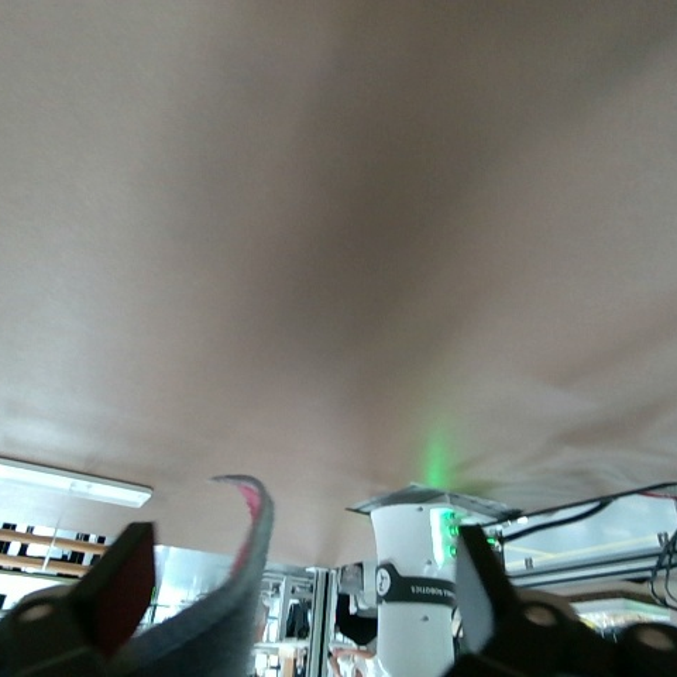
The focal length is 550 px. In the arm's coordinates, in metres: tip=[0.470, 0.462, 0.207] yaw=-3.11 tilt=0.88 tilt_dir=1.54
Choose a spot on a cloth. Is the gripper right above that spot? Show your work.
Cloth: at (239, 571)
Spot straight below the gripper: (348, 113)
Error right in the picture ~ -0.021 m
Error up in the picture ~ -0.007 m
Picture right, in the arm's axes = (cos(yaw), sin(yaw)) = (cos(-3.11), sin(-3.11)) = (-1.000, -0.032)
Picture up, in the arm's axes = (-sin(yaw), cos(yaw)) = (0.032, -1.000)
Move = error right * picture right + error up * picture up = -0.021 * (-1.000, -0.032) + (-0.007) * (0.032, -1.000) = (0.021, 0.008) m
Target = tip + move = (0.470, 0.462) + (0.021, 0.008) = (0.491, 0.470) m
Length of the move = sqrt(0.021**2 + 0.008**2) = 0.022 m
Lined up (within 0.02 m)? 0.022 >= 0.02, so no
